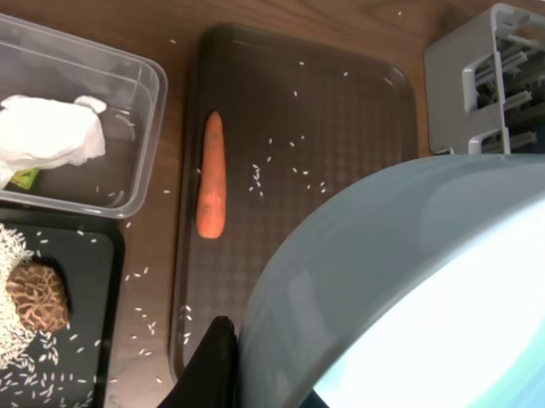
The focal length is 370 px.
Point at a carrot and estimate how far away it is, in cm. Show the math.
Pixel: (212, 191)
Opposite edges: (211, 113), (211, 238)
Span in pixels = 238 - 113 = 125 px
Actual span ~ 13.5 cm
Distance = focal length * actual span / span in pixels = 370 * 13.5 / 125 = 40.0 cm
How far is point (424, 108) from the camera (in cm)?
51.3
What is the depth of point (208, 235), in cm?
36.5
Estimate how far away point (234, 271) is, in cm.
38.8
